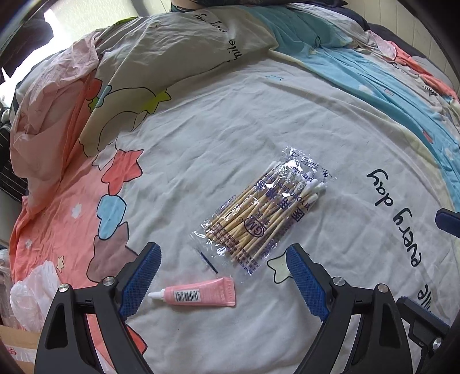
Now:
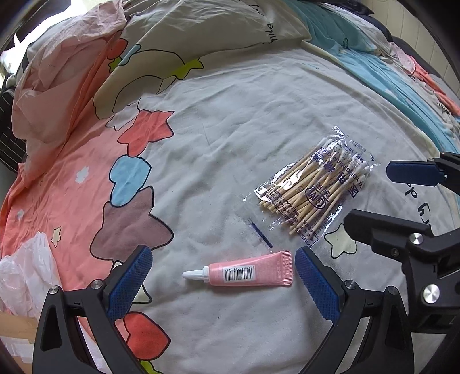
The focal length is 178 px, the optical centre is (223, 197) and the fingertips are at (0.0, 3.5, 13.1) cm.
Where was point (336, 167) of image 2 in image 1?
[280, 193]
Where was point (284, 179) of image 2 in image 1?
[227, 211]
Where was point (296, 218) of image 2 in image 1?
[236, 247]
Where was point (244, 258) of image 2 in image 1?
[194, 282]
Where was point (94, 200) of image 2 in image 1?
[86, 234]
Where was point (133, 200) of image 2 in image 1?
[114, 233]
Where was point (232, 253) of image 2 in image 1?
[184, 278]
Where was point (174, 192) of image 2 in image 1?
[142, 228]
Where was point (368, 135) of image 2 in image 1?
[331, 146]
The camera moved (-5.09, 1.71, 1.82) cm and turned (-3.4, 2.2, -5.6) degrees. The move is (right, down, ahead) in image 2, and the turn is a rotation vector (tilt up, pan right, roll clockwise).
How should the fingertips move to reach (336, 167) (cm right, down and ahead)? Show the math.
Same point in image 1: (280, 193)
Lens distortion: too large to triangulate
Estimated depth ≈ 12.4 cm
Right of the camera ≈ 9.4 cm
Down from the camera ≈ -2.5 cm
From the fingertips = (right, down, depth) - fingertips = (9.4, -2.5, 12.4) - (0.0, 3.5, 13.1) = (9.4, -6.0, -0.7) cm
Between the fingers? no
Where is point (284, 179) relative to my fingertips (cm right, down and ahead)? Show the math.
Same point in image 1: (227, 211)
Lens distortion: small
Corrected for the turn = (227, 211) rotated by (3.4, -2.2, 5.6) degrees = (219, 200)
Parallax in x = 219 - 284 = -65 px
Pixels from centre = 219 - 223 = -4 px
Depth = (focal length × move right - pixels from centre × move ahead) / parallax = (178 × (-5.09) - (-4) × 1.82) / (-65) = (-906.02 - (-7.28)) / (-65) = -898.74 / (-65) = 13.8 cm
Right of the camera ≈ 5.0 cm
Down from the camera ≈ -1.5 cm
From the fingertips = (right, down, depth) - fingertips = (5.0, -1.5, 13.8) - (0.0, 3.5, 13.1) = (5.0, -5.0, 0.7) cm
Between the fingers? no
